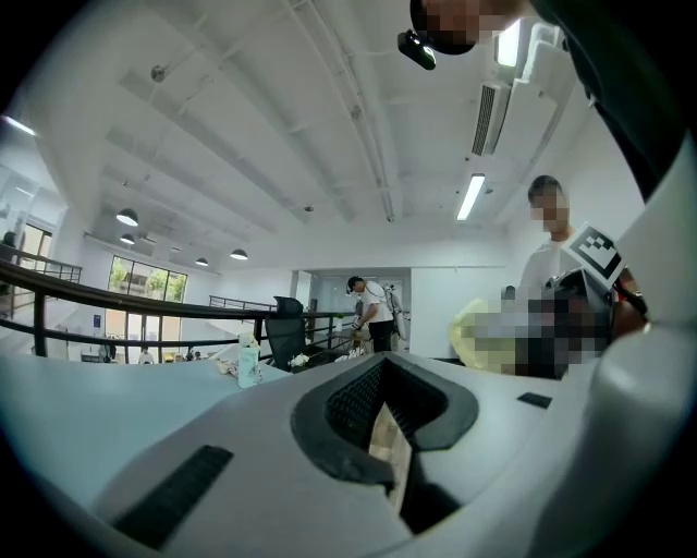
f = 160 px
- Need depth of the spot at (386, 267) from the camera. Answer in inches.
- ~165.1 in
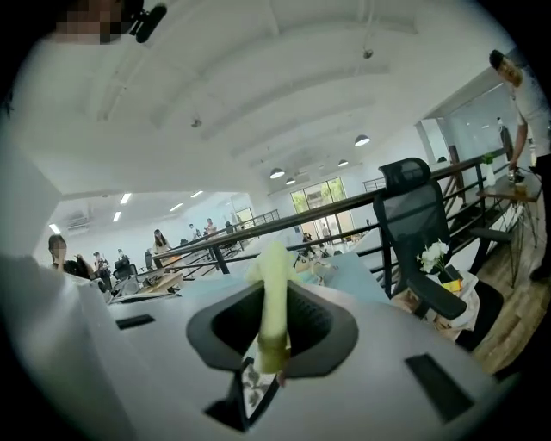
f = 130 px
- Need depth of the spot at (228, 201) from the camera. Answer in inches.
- ~226.2 in
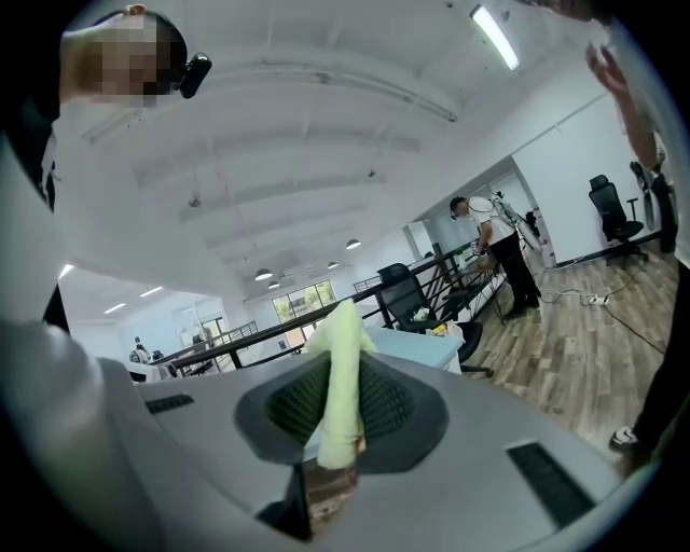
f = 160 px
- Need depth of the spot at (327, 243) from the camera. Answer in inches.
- ~285.0 in
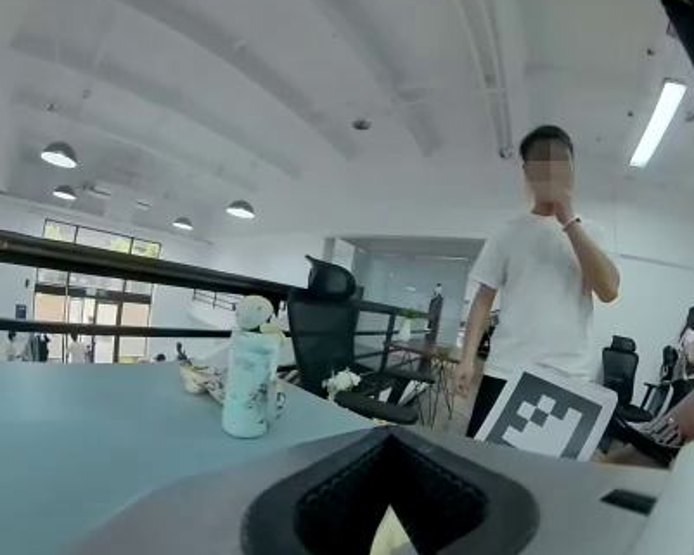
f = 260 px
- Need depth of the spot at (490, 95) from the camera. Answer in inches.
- ~98.8 in
